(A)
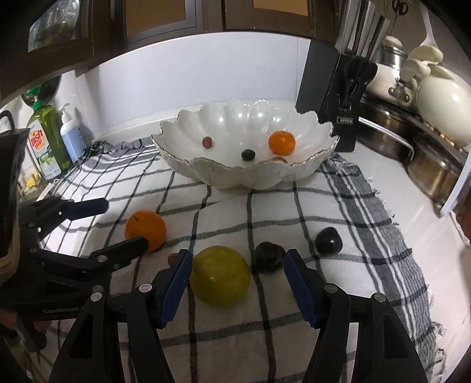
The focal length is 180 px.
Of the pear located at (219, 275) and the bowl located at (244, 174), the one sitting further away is the bowl.
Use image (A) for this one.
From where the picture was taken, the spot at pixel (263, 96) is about 40.2 cm away.
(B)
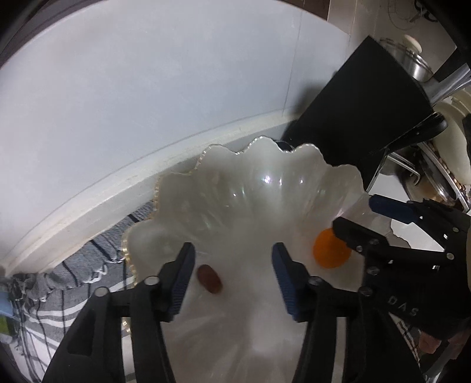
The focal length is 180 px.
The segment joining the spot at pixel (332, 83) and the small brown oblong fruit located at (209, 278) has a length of 26.1 cm.
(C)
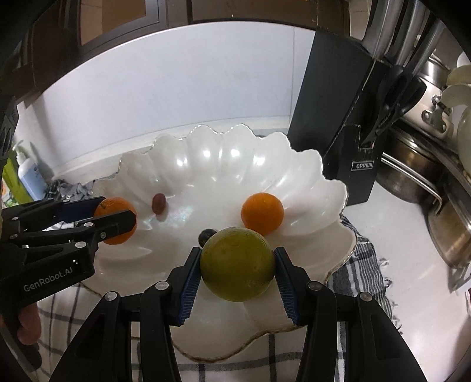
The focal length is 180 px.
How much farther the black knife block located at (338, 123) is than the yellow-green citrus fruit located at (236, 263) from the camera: 6.4 cm.
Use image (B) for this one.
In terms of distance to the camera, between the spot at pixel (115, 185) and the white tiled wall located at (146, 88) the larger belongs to the spot at pixel (115, 185).
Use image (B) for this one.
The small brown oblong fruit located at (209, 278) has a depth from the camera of 15.9 cm.
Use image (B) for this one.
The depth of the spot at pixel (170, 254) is 15.6 cm.
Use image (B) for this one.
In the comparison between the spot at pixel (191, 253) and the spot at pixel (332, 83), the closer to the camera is the spot at pixel (191, 253).
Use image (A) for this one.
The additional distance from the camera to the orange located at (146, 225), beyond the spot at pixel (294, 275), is 6.5 cm.
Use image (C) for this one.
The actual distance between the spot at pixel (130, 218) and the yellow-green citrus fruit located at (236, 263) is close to 9.5 cm.
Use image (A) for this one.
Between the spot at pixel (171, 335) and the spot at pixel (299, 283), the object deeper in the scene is the spot at pixel (171, 335).
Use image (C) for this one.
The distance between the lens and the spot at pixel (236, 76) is 25.1 cm.
